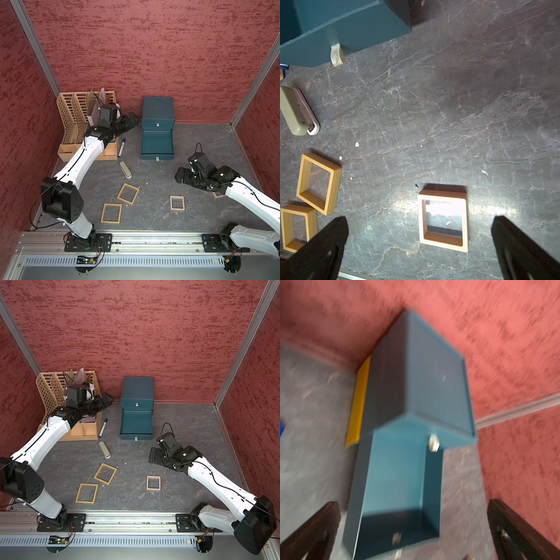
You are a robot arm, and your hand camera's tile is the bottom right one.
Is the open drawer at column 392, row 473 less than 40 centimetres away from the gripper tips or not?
Yes
